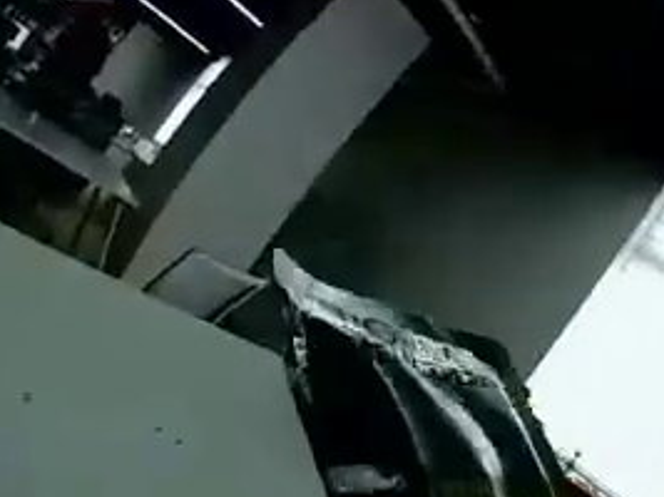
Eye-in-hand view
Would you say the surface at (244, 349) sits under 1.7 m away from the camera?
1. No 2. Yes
2
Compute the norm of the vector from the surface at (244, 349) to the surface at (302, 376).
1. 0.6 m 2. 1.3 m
2
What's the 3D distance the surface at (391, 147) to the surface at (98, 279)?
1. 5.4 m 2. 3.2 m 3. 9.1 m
2
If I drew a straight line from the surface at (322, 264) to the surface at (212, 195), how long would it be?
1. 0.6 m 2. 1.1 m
2
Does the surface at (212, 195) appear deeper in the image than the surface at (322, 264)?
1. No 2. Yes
1
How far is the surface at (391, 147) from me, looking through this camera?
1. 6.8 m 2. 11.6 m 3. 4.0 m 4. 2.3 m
3
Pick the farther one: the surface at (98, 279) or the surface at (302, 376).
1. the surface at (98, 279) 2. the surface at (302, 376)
1
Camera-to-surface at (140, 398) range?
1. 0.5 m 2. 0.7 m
2
